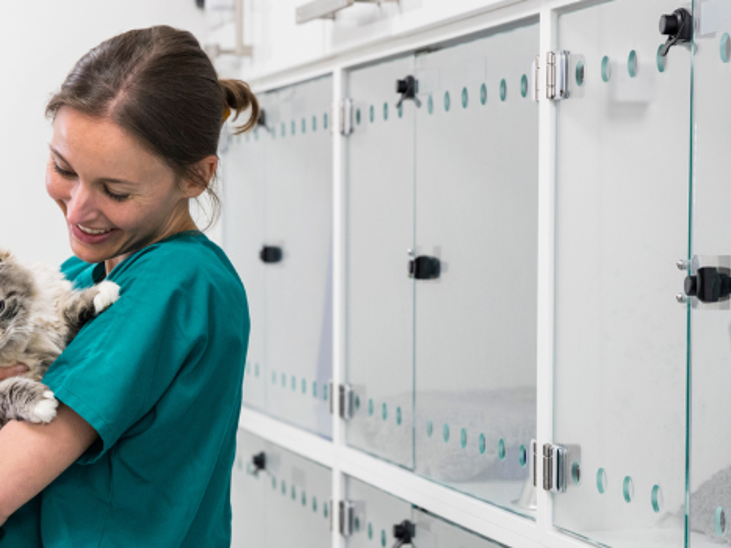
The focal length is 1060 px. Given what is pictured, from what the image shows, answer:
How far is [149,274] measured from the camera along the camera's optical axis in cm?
123

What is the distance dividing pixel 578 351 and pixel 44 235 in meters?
1.84

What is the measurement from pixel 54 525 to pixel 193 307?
0.99 feet

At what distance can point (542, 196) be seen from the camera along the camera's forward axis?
1.75 meters

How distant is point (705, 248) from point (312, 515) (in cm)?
145

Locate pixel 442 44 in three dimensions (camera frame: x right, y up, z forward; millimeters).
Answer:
(146, 437, 2025)

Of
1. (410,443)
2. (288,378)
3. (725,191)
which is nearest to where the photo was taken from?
(725,191)

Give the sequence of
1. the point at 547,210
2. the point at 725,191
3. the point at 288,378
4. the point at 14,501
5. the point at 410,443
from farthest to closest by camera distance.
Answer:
the point at 288,378 > the point at 410,443 > the point at 547,210 > the point at 725,191 > the point at 14,501

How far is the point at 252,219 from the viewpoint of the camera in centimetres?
296

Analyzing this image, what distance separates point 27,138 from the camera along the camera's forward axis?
9.86 feet

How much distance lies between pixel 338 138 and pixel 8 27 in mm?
1167

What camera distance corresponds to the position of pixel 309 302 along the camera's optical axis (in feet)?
8.69

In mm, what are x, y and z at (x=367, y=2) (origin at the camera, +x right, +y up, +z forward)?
(3, 555, 2168)

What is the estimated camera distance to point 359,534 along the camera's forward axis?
2.41m

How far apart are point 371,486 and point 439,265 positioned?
1.86 feet

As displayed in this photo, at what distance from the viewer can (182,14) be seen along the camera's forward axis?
10.3ft

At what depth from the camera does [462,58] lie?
1970 mm

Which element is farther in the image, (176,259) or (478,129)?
(478,129)

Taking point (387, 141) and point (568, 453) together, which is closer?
point (568, 453)

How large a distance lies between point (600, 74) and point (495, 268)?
43 centimetres

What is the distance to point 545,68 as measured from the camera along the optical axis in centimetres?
172

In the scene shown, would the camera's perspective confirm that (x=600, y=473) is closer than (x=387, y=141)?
Yes

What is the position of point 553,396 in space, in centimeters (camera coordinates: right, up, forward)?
(31, -20, 176)
